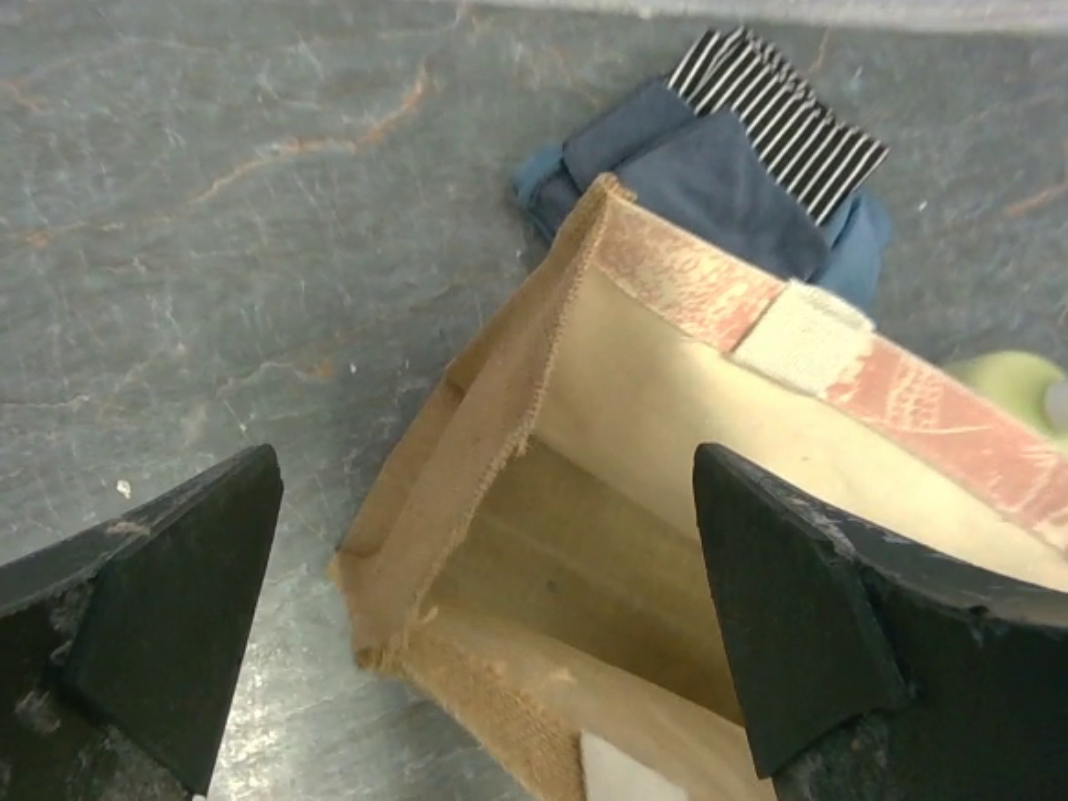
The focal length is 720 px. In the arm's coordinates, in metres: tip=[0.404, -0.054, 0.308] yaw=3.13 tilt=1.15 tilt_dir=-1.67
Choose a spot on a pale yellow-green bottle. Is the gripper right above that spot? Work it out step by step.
Pale yellow-green bottle: pixel (1021, 384)
Where the gripper would land: (394, 515)
Gap right in the image ≈ 0.333 m
Gap up in the image ≈ 0.065 m
Image right, in the arm's axes = (cos(yaw), sin(yaw)) = (cos(3.13), sin(3.13)) = (-1.000, 0.012)
Image up, in the arm's axes = (-sin(yaw), cos(yaw)) = (-0.012, -1.000)
Move = gap right × image right + gap up × image up = 0.333 × (-1.000, 0.012) + 0.065 × (-0.012, -1.000) = (-0.334, -0.061) m
Goal = tip + move = (0.404, -0.054) + (-0.334, -0.061) = (0.070, -0.115) m
Length of the move = √((-0.334)² + (-0.061)²) = 0.340 m
Lined up (within 0.02 m)? 0.340 ≥ 0.02, so no
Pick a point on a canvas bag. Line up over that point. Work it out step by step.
Canvas bag: pixel (521, 572)
Where the gripper would land: (394, 515)
Gap right in the image ≈ 0.077 m
Gap up in the image ≈ -0.033 m
Image right, in the arm's axes = (cos(yaw), sin(yaw)) = (cos(3.13), sin(3.13)) = (-1.000, 0.012)
Image up, in the arm's axes = (-sin(yaw), cos(yaw)) = (-0.012, -1.000)
Move = gap right × image right + gap up × image up = 0.077 × (-1.000, 0.012) + (-0.033) × (-0.012, -1.000) = (-0.077, 0.034) m
Goal = tip + move = (0.404, -0.054) + (-0.077, 0.034) = (0.327, -0.020) m
Length of the move = √((-0.077)² + 0.034²) = 0.084 m
Lined up before the move (within 0.02 m)? 0.084 ≥ 0.02, so no
